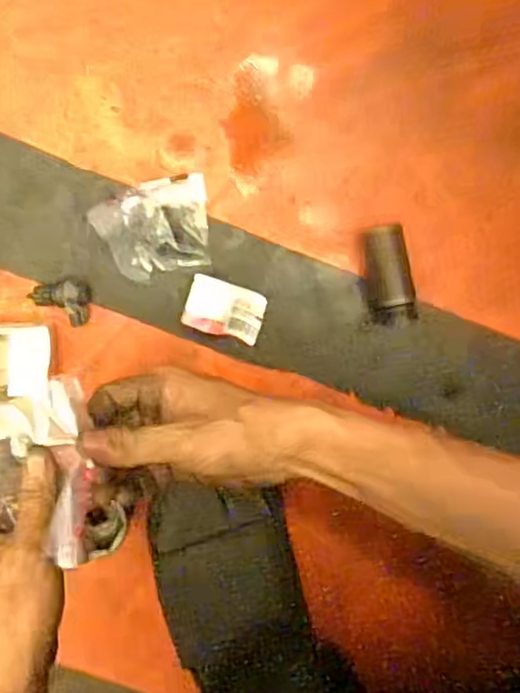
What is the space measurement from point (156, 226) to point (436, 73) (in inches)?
9.97

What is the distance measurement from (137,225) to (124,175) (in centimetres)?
4.3

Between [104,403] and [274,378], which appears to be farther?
[274,378]

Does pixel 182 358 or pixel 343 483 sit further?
pixel 182 358

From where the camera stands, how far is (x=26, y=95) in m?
0.480

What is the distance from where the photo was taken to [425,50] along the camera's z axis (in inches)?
19.73

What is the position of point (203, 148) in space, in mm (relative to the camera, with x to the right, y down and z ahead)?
(-45, -157, 499)

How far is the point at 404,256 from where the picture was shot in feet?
1.636

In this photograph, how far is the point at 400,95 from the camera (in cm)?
51.1

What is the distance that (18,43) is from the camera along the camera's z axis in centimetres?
47.3

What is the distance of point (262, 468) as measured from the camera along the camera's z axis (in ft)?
1.231

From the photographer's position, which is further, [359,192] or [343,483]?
[359,192]

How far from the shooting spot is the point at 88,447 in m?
0.346

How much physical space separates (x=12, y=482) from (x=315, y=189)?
0.314 metres

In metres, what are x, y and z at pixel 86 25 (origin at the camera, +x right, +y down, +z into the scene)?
(-0.133, -0.246, 0.475)

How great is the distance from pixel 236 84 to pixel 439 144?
170mm

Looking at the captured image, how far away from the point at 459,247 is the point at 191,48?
0.267m

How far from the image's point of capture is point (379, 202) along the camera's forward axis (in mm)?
519

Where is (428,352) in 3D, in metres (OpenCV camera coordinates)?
(0.141, 0.004, 0.548)

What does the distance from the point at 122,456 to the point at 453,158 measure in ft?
1.167

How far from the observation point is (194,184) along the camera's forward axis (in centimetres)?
49.5
